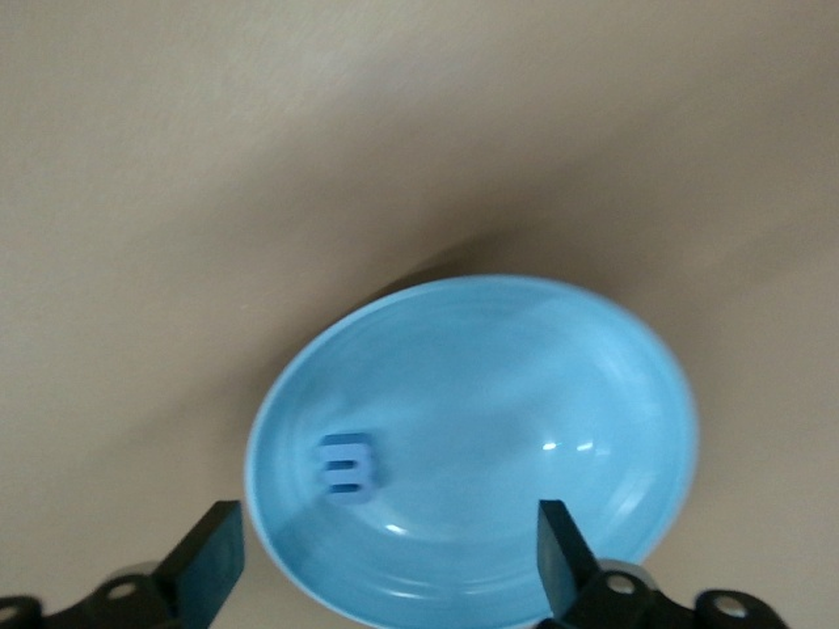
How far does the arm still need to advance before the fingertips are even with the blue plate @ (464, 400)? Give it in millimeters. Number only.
66
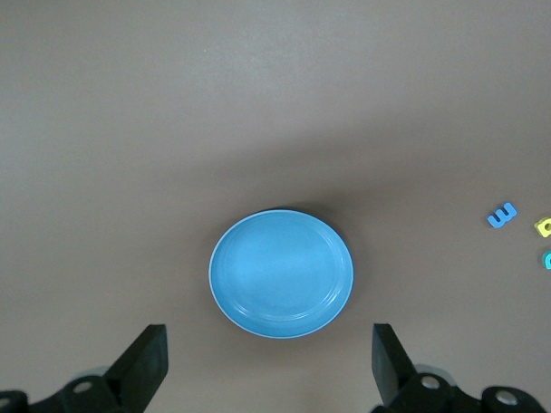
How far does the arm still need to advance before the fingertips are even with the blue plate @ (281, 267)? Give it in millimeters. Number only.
329
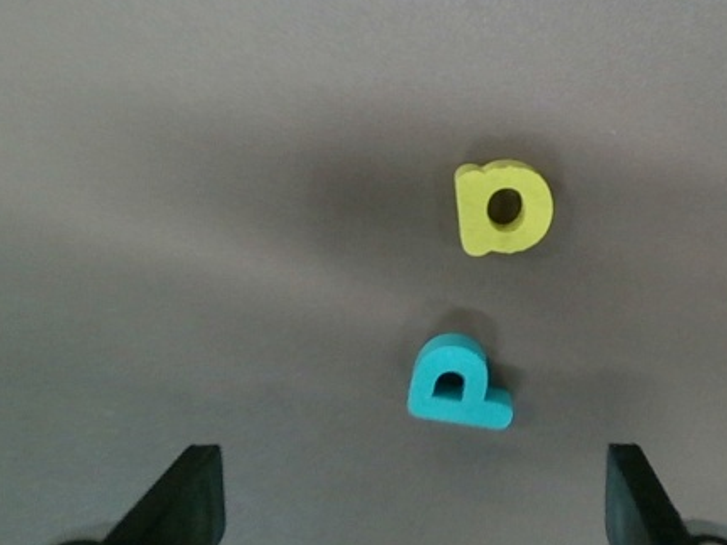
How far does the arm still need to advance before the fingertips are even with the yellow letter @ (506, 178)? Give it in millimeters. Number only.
11
